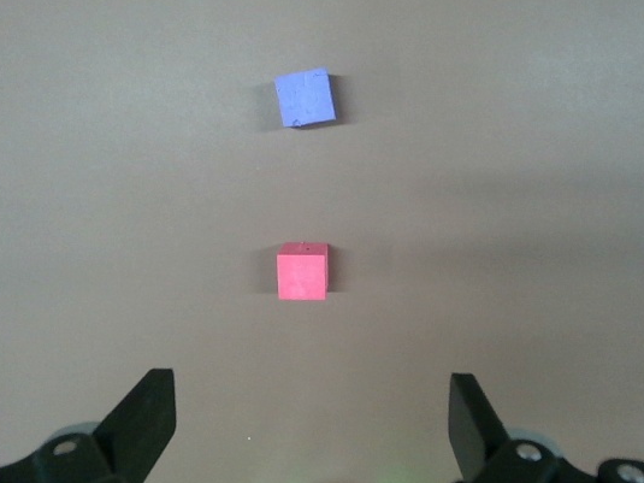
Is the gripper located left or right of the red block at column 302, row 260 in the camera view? right
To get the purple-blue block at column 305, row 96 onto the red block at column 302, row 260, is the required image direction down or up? down
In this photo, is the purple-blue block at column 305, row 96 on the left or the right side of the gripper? left
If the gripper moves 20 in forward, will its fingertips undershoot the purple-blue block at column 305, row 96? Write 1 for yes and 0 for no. 0
